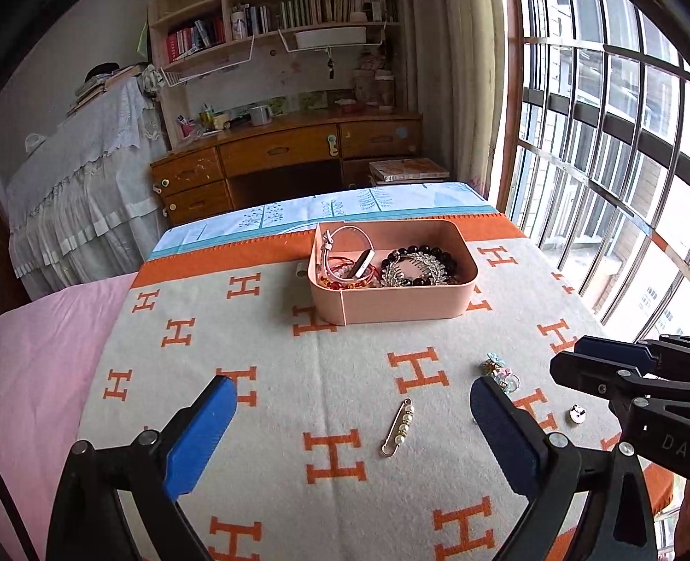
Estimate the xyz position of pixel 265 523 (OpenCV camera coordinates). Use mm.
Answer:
(-61, 179, 147)

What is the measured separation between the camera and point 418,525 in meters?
0.139

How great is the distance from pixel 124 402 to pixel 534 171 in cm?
111.8

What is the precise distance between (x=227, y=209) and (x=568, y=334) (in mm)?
1274

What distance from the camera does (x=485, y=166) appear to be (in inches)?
26.71

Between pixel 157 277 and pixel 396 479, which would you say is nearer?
pixel 396 479

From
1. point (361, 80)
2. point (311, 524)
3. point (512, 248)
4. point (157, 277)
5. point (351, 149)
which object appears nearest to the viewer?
point (311, 524)

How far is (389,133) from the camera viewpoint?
102.8 cm

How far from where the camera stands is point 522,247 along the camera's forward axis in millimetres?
368

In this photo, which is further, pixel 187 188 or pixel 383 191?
pixel 187 188

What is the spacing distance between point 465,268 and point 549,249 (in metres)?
1.375

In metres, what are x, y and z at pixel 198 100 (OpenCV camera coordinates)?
(-0.832, -1.042, 1.220)

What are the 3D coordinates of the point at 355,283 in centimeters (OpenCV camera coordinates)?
(1.2, 0.4, 30.6)

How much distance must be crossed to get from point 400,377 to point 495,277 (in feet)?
0.620

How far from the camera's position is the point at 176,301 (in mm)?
346

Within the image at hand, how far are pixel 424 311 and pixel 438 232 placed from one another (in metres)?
0.130

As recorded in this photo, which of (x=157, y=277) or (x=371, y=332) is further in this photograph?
(x=157, y=277)

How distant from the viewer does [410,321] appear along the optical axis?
0.286m

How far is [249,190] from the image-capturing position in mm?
1271

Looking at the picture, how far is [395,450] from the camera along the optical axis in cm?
18.5

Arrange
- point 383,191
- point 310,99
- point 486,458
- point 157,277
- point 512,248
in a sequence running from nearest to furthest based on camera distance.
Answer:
point 486,458
point 512,248
point 157,277
point 383,191
point 310,99

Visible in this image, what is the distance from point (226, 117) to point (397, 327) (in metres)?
1.518

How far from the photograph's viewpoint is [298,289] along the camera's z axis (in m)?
0.338
